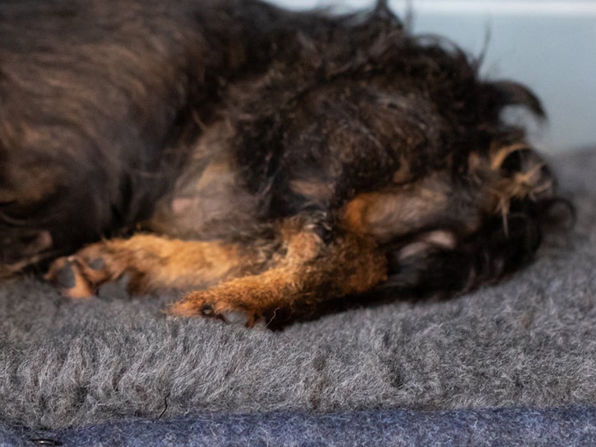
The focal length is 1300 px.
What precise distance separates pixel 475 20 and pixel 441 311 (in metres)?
1.67

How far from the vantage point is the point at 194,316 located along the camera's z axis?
253 centimetres

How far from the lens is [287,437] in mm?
2122

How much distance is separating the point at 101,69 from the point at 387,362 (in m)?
1.05

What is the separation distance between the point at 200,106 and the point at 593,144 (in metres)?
1.65

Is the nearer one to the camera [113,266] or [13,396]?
[13,396]

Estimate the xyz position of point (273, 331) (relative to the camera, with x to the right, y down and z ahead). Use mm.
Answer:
(-48, 206, 2503)

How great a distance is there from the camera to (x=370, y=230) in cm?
285

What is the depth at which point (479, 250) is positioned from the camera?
287 centimetres

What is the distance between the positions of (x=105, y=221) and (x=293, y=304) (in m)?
0.57

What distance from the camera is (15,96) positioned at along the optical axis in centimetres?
284

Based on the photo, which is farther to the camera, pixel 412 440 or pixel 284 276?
pixel 284 276

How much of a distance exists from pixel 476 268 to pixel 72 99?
38.1 inches

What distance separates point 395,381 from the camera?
89.6 inches

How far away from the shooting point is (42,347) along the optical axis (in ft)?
7.60

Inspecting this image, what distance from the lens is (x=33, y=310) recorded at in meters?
2.59

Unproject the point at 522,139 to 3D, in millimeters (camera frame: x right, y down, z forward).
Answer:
(504, -192, 3006)

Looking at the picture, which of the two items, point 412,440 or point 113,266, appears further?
point 113,266

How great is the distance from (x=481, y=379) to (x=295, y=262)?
57 cm

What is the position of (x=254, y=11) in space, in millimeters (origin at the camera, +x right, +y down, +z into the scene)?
(-108, -529, 3216)

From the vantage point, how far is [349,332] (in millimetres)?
2466
